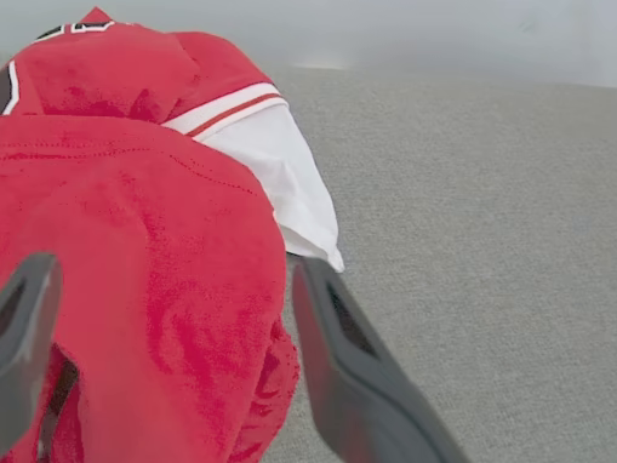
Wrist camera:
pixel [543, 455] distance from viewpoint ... 31 cm.
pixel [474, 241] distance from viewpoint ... 39 cm.
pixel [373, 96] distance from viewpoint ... 46 cm.
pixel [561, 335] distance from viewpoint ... 36 cm.
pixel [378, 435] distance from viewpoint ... 8 cm.
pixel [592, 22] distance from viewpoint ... 80 cm.
